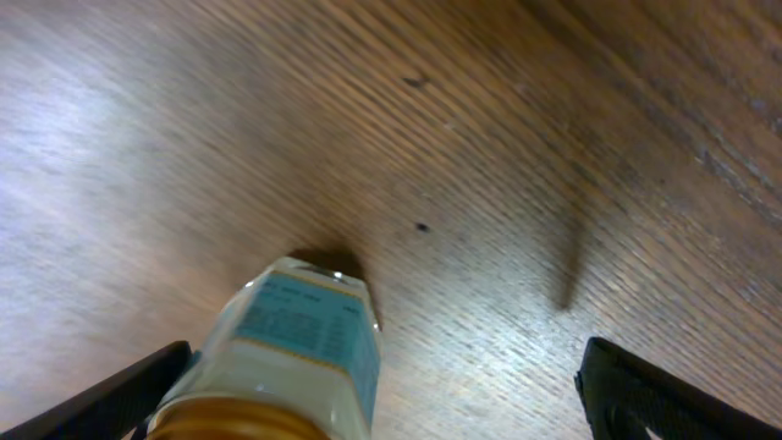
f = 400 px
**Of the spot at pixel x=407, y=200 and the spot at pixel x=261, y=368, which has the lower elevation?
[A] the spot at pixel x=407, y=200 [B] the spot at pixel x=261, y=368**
[A]

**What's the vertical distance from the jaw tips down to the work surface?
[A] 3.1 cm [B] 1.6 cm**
[B]

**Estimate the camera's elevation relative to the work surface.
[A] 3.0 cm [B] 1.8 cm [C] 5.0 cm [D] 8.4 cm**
[D]

